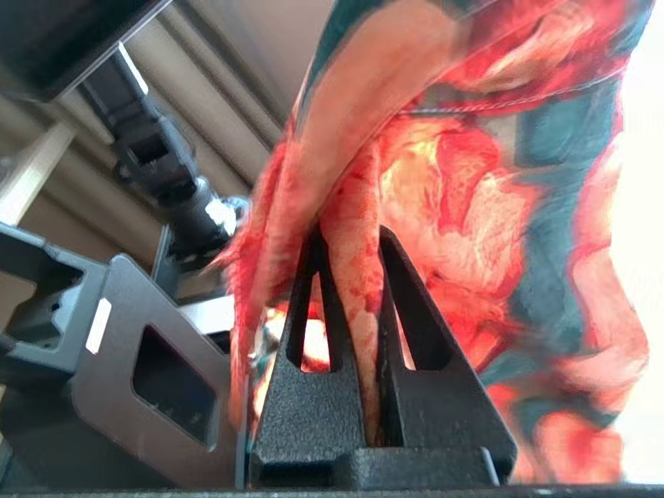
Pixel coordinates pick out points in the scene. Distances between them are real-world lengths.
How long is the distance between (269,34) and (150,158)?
0.911m

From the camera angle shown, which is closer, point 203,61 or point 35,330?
point 35,330

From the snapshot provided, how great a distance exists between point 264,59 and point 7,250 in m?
1.183

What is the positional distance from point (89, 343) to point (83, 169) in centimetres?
145.4

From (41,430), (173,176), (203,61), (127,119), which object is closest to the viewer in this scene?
(41,430)

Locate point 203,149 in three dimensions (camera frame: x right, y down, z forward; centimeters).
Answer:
(-41.1, -31.6, 139.8)

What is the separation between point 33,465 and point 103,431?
6.4cm

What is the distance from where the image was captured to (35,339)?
0.282m

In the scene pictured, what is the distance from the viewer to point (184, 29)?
120.2 cm

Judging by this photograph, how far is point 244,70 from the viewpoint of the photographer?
1328 mm

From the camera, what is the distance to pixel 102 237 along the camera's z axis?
5.652 feet

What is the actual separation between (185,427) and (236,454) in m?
0.068

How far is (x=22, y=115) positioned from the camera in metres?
1.369

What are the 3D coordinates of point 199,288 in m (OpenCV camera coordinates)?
(-0.195, 0.057, 0.645)

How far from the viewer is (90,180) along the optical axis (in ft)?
5.079

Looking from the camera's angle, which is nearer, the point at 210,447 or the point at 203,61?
the point at 210,447

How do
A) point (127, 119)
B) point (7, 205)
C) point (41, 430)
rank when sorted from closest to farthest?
point (41, 430) < point (127, 119) < point (7, 205)

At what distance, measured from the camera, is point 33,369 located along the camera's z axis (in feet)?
0.871

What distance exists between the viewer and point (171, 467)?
35.0cm

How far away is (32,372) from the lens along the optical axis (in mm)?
267

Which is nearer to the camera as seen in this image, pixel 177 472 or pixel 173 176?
pixel 177 472

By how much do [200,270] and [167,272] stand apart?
5.1cm

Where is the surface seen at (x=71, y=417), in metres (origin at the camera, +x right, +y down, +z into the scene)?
(-0.162, 0.105, 0.269)
